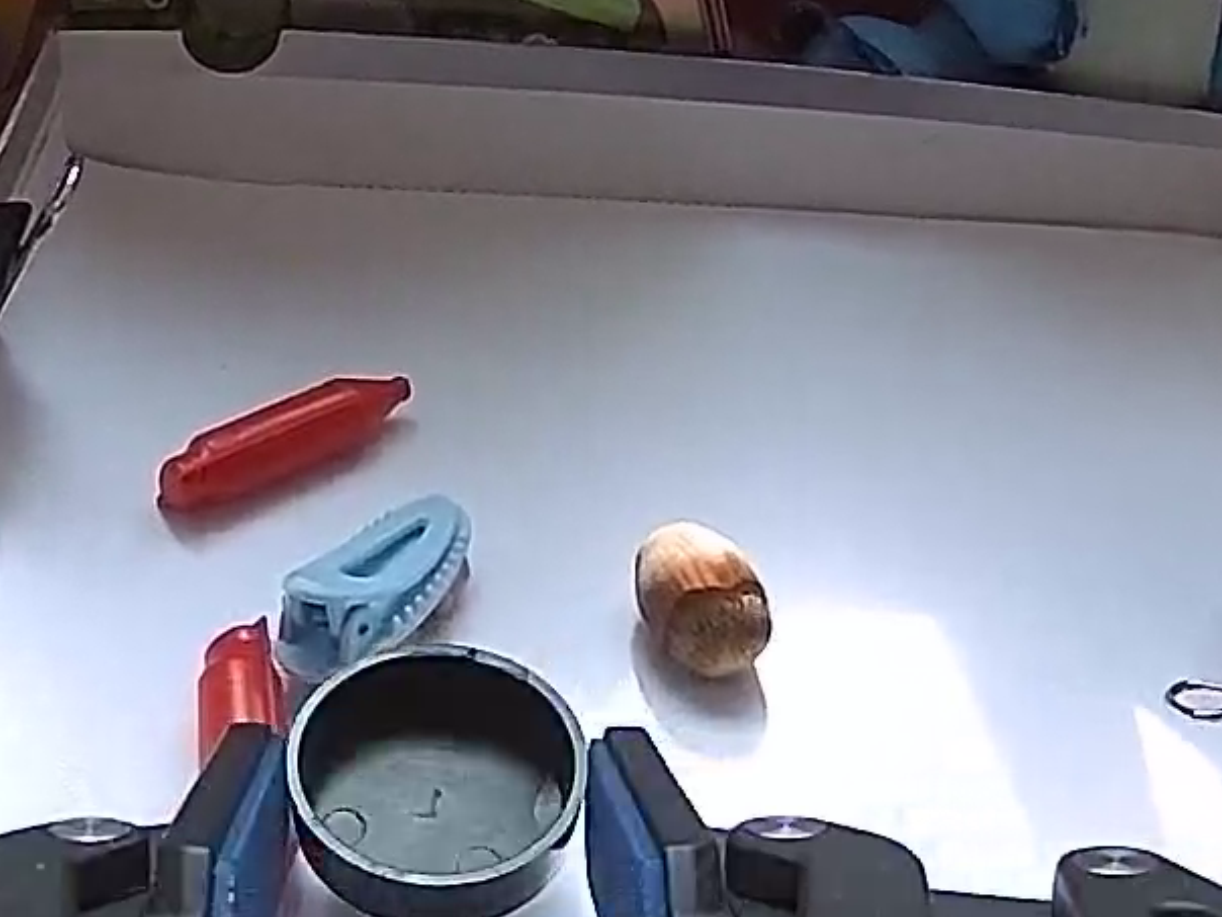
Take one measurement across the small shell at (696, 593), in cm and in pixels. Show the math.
Physical span ≈ 2.3 cm
Endpoints: (664, 527), (736, 672)
Span in pixels = sqrt((736 - 664)^2 + (672 - 527)^2) = 162 px
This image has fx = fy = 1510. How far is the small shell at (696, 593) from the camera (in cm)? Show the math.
Depth = focal length * physical span / span in pixels = 1510 * 2.3 / 162 = 21.4 cm
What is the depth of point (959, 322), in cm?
29.4
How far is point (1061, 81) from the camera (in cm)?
32.6
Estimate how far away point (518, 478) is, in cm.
24.4
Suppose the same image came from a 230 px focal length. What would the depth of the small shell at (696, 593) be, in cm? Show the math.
Depth = focal length * physical span / span in pixels = 230 * 2.3 / 162 = 3.3 cm
